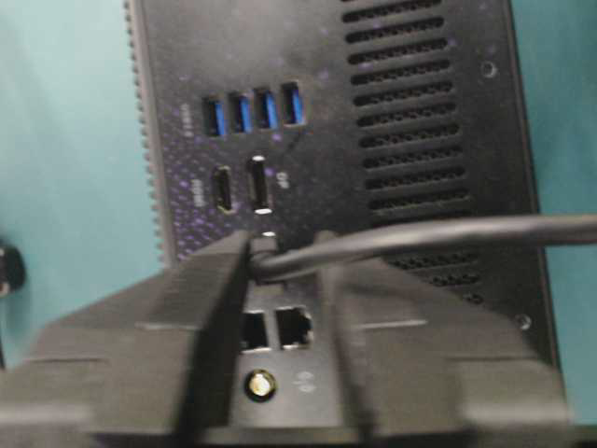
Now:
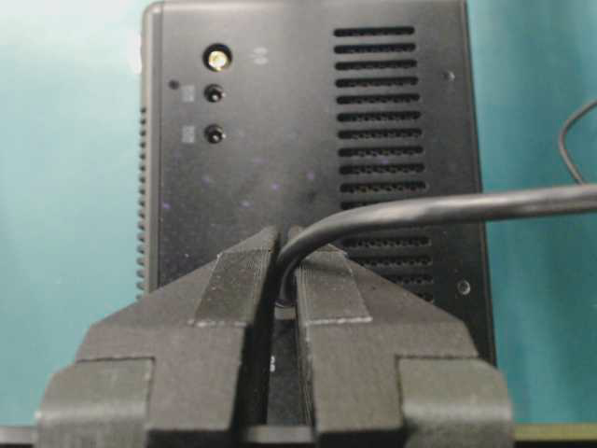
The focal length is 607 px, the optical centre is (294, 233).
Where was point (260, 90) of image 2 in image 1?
out of view
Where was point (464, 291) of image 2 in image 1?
[489, 75]
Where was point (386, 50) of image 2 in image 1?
out of view
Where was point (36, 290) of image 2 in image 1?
[93, 173]
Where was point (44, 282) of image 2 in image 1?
[99, 164]
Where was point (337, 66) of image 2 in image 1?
out of view
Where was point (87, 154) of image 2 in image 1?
[117, 29]
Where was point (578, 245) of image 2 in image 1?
out of view
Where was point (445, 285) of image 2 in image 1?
[466, 70]
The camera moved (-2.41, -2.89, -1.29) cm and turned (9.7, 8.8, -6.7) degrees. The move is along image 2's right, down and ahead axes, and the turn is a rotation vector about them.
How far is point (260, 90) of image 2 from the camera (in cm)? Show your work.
Match in image 1: out of view, so can't triangulate
Depth ≈ 21.0 cm
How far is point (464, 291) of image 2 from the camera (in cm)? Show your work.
Match in image 1: (489, 75)
Lens distortion: small
With the camera's turn undone = (489, 75) rotated by (-9.7, -8.8, 6.7) degrees = (397, 202)
Disparity in y = 202 - 291 = -89 px
Pixels from centre = 202 - 233 = -31 px
Depth = (focal length · move down - pixels from centre · move ahead) / disparity = (607 · (-2.89) - (-31) · (-1.29)) / (-89) = (-1754.23 - 39.99) / (-89) = -1794.22 / (-89) = 20.2 cm
